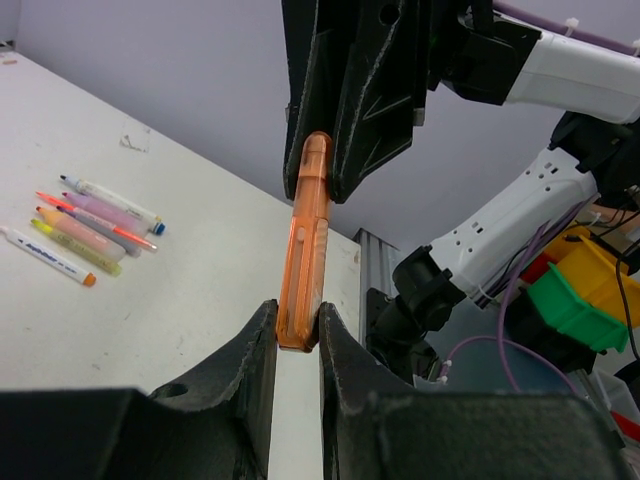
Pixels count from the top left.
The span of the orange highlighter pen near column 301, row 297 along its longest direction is 8 cm.
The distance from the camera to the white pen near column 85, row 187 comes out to 49 cm.
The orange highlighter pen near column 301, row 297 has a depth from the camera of 13 cm.
